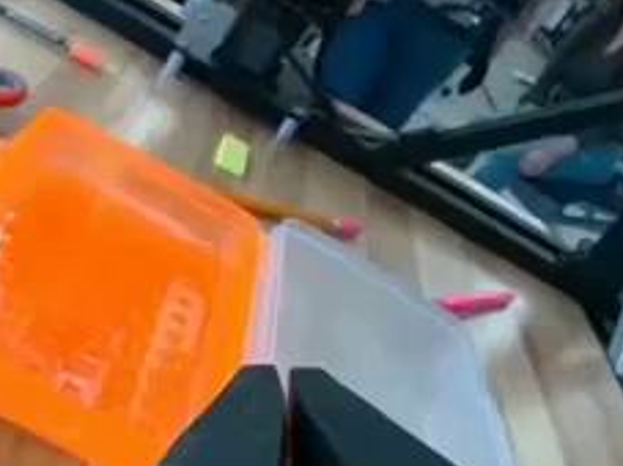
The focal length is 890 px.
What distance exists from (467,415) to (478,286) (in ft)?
0.824

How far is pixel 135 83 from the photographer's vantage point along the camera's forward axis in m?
0.663

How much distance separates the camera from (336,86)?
2.649 feet

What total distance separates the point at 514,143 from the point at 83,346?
19.20 inches

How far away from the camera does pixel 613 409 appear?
0.655 metres

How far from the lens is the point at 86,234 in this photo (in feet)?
1.472

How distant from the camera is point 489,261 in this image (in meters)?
0.778

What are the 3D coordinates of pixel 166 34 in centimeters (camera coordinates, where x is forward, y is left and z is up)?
(74.2, 12.3, 16.7)

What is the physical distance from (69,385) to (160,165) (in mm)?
175

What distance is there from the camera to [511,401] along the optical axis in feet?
1.875

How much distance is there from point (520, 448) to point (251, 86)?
14.64 inches

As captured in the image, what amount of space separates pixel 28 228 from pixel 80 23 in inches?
13.13

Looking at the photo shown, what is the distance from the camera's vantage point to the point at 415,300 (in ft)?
1.712

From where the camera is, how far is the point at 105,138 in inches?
19.07

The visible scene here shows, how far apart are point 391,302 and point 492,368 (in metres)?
0.118

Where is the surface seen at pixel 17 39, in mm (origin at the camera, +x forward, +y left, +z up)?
(607, 206, 135)

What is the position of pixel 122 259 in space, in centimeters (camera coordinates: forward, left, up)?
(44.8, 9.8, -1.3)

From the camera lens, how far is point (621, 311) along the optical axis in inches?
31.87
